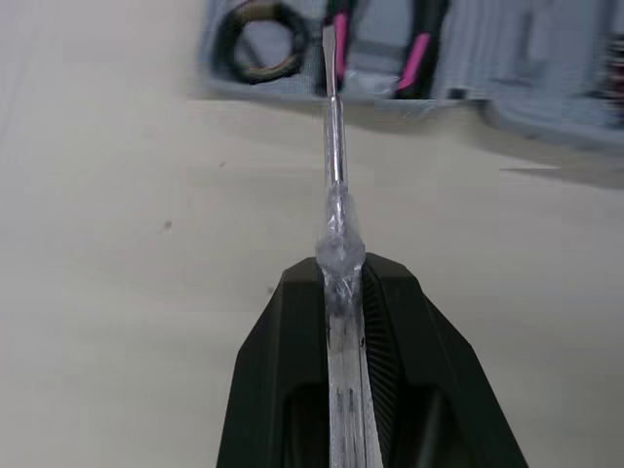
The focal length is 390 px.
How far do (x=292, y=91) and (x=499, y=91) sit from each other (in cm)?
9.8

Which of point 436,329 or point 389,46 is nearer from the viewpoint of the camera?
point 436,329

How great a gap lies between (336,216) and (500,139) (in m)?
0.127

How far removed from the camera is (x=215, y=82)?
209mm

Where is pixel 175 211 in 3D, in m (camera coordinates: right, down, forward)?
(-0.074, -0.013, 0.207)

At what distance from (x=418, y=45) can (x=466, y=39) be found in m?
0.023

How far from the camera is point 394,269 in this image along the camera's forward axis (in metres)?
0.082

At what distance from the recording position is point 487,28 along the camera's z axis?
0.594 feet

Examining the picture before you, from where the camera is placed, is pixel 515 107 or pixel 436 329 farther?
pixel 515 107

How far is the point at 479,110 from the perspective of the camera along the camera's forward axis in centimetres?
18.9

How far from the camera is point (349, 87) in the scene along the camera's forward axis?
0.622 ft

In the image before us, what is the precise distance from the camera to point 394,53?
0.186m

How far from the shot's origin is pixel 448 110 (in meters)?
0.190

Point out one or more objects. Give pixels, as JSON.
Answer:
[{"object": "clear-handled flat screwdriver", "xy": [333, 127]}]

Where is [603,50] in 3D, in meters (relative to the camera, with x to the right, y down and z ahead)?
(0.133, -0.085, 0.175)

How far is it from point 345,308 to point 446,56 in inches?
5.92

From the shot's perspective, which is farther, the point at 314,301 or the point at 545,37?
the point at 545,37

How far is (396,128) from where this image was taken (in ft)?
0.630
